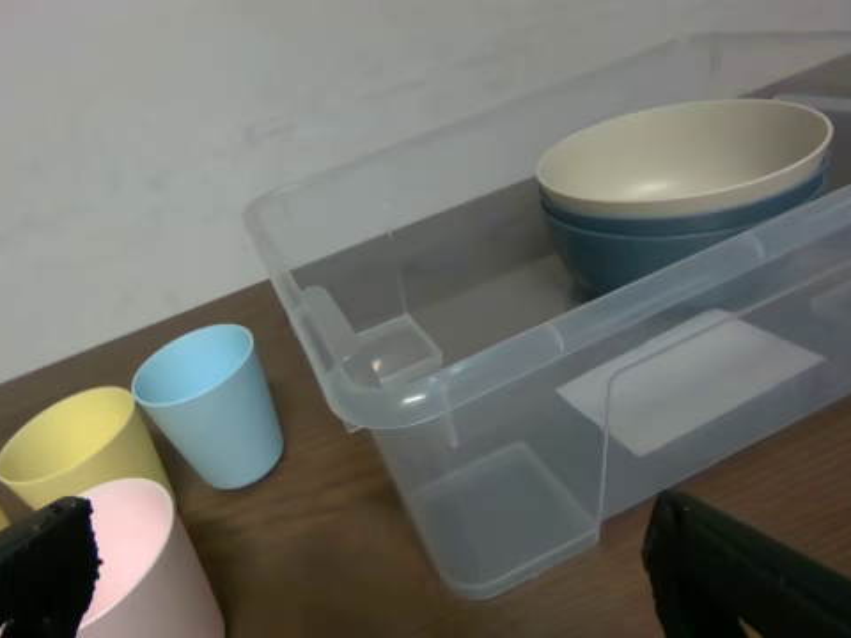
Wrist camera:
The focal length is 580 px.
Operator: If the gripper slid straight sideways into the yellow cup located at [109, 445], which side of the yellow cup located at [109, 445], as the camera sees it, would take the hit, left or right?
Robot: Right
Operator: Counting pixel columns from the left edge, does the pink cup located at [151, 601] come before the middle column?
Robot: Yes
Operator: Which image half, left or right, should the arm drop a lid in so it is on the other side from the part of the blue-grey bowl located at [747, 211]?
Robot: Left
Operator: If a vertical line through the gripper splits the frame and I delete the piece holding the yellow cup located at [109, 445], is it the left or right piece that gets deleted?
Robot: Left
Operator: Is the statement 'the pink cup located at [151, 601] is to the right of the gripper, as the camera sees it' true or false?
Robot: False
